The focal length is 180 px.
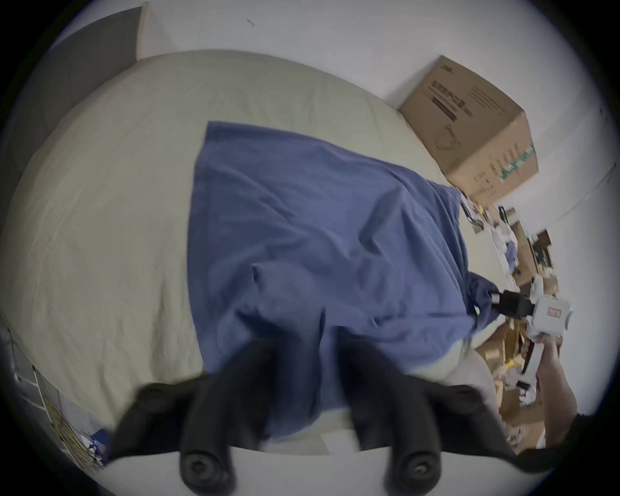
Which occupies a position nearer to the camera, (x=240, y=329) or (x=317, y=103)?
(x=240, y=329)

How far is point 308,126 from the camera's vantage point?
0.30 metres

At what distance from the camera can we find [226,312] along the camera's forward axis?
0.465 ft

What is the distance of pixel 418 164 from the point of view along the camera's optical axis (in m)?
0.47

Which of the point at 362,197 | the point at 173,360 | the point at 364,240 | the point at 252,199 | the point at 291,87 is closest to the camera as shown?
the point at 173,360

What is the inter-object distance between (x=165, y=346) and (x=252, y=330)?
82 mm

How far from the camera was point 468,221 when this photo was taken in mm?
518

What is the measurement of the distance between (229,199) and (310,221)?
9.1cm

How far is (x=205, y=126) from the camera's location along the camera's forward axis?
211mm

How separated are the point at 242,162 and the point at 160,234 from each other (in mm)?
127

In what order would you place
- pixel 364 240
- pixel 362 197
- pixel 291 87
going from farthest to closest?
pixel 291 87
pixel 362 197
pixel 364 240

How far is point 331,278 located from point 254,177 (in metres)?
0.14

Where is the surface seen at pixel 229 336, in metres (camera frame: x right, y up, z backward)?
(-0.069, -0.075, -0.136)

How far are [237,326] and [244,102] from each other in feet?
1.24

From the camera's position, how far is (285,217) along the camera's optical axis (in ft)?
0.63

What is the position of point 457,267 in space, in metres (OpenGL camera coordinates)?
(0.305, -0.040, -0.301)

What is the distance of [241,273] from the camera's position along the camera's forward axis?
15.7cm

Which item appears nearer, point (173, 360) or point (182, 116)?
point (173, 360)

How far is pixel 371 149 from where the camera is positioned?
0.36m

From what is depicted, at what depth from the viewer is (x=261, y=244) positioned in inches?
6.66

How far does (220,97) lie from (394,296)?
1.512ft

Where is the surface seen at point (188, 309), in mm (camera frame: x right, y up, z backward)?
(-106, -52, -131)

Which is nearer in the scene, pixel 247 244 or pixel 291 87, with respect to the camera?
pixel 247 244
